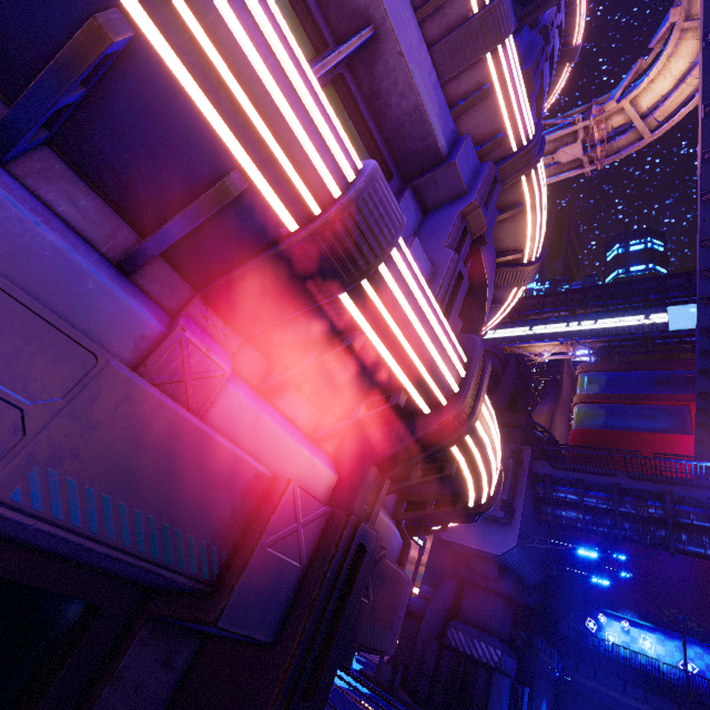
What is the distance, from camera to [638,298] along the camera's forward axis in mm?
45000

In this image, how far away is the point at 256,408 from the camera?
2.41 metres

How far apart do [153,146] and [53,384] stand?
1198 millimetres

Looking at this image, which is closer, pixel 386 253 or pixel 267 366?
pixel 386 253

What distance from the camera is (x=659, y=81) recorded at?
14992 millimetres

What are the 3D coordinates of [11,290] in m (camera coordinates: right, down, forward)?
(-1.27, -0.24, 1.32)

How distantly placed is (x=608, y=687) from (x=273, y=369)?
3255 centimetres

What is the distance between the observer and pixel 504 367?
31469mm

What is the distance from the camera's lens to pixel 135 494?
62.4 inches

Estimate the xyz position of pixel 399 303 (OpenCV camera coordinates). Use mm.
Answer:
(298, -342, 2355)

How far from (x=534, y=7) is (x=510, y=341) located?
4933 cm

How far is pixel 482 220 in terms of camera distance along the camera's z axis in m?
4.27

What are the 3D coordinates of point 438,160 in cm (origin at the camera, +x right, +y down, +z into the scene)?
(101, -235, 428)

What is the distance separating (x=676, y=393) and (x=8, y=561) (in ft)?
167

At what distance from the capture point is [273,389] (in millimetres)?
2557

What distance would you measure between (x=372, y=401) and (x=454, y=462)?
3.88 feet

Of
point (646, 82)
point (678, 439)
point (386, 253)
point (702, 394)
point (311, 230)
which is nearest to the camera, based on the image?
point (311, 230)

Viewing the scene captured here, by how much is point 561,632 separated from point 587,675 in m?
6.67

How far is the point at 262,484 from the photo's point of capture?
2080 millimetres

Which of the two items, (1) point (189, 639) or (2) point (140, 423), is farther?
(1) point (189, 639)

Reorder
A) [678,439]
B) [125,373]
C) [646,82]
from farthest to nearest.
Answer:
[678,439], [646,82], [125,373]

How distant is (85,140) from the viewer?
1748 millimetres

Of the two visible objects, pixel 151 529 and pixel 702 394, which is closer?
pixel 151 529
